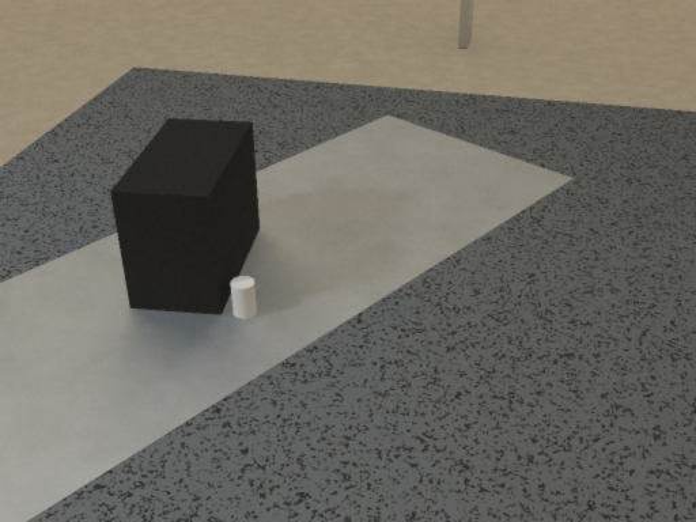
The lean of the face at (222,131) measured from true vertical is 90°.
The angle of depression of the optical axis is 32°.
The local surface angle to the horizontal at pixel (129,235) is 90°.
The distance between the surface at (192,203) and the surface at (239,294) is 7.4 centimeters.
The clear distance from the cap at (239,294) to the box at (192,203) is 0.7 centimeters.
